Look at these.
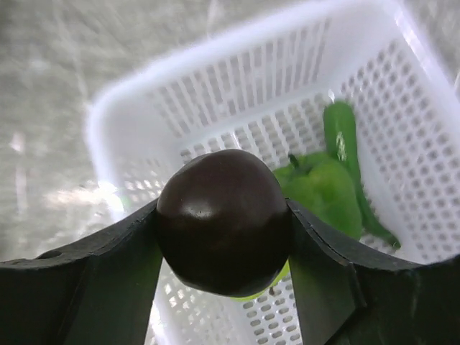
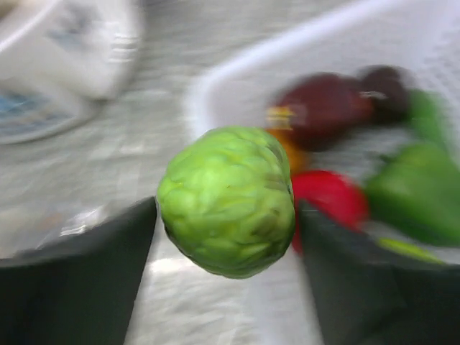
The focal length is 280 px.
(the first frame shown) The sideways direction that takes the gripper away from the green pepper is left.
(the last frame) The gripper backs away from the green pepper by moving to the left.
